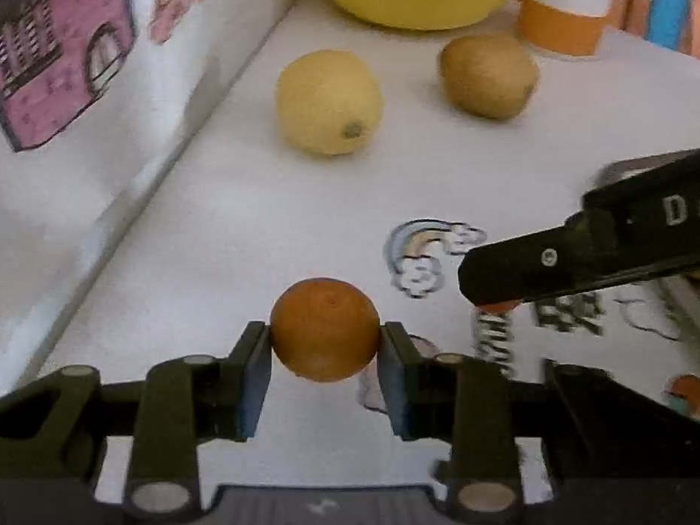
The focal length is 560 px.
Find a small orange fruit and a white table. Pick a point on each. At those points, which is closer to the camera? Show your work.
Small orange fruit: at (325, 339), depth ≈ 14.7 cm
White table: at (200, 252), depth ≈ 24.0 cm
Comparison: 14.7 < 24.0
Answer: small orange fruit
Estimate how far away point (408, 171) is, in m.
0.296
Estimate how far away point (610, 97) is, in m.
0.391
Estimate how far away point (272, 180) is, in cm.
28.2
